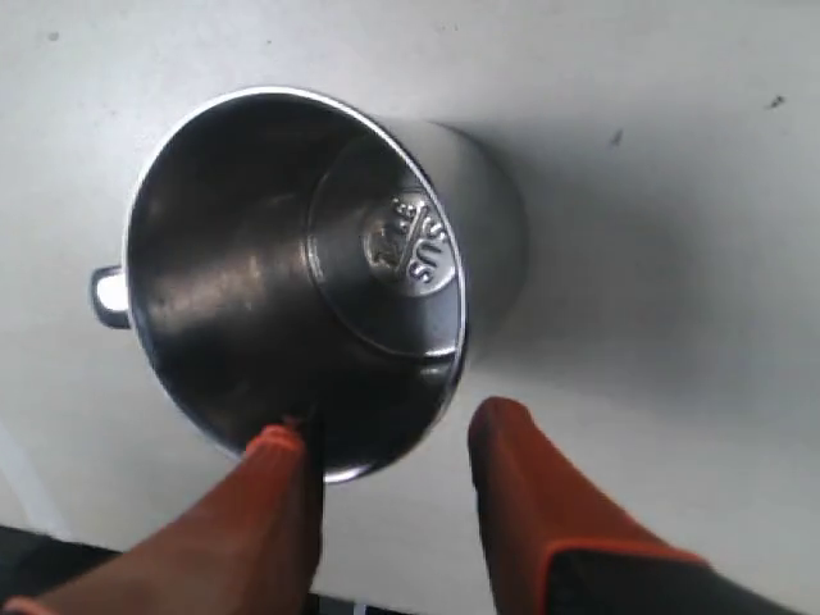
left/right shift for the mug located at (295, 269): left: 35 mm
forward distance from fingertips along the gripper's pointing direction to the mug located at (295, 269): 90 mm
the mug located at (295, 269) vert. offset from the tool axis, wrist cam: up: 4 mm
